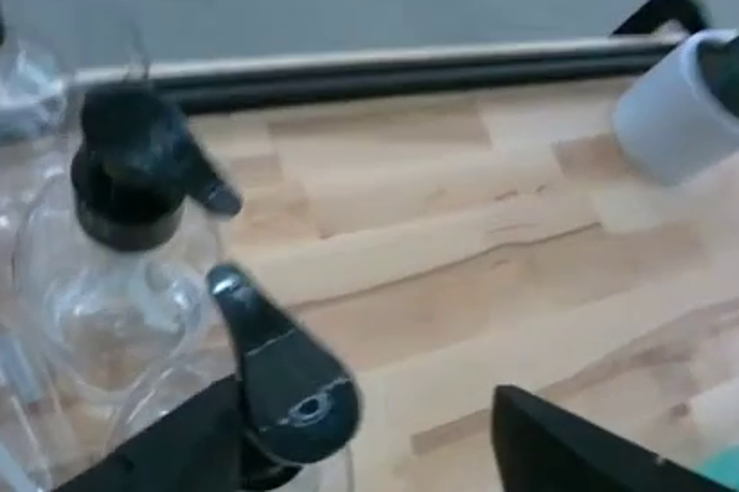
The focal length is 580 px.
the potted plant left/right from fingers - 10.4 inches right
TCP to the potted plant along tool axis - 13.7 inches
